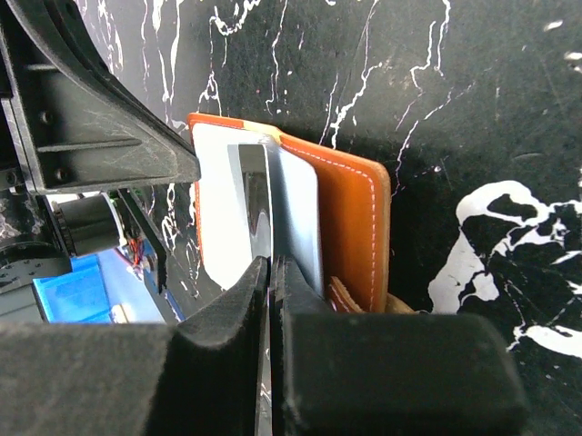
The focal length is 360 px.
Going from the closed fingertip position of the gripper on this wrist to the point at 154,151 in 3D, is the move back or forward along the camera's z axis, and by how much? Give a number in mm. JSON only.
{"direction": "forward", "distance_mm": 40}

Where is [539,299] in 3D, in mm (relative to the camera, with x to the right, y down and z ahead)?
(63, 20, 90)

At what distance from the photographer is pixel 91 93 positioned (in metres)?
0.17

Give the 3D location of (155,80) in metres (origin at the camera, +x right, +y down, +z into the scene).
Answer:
(-0.093, -0.096, 0.241)

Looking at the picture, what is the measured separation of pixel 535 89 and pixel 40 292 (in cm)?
85.3

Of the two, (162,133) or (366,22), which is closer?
(366,22)

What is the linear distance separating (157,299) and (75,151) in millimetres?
260

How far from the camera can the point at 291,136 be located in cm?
13.8

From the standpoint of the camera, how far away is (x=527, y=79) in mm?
79

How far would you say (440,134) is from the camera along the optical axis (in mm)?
98

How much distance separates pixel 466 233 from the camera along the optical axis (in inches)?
3.95

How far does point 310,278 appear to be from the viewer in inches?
5.00

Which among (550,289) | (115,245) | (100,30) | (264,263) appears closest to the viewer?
(550,289)

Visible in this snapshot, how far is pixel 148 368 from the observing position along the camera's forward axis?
0.110ft

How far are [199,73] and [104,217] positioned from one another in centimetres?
24.4

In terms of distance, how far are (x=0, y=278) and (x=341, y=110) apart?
13.76 inches

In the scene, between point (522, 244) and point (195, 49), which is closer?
point (522, 244)

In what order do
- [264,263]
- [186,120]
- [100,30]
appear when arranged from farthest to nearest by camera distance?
[100,30]
[186,120]
[264,263]

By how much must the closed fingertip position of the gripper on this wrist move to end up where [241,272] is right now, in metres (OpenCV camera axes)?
(-0.019, 0.011, 0.043)

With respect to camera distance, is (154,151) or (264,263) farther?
(154,151)

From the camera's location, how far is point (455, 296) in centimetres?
10.9

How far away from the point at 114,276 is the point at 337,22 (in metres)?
0.63

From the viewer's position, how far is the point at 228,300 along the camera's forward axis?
0.10 metres

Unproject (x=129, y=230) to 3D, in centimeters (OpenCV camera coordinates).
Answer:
(-17.7, 1.0, 39.0)

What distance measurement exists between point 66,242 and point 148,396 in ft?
1.25

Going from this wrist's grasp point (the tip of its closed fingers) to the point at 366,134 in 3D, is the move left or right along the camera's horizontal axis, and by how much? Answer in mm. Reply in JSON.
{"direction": "right", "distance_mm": 33}

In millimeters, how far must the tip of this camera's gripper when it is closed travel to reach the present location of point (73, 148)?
121
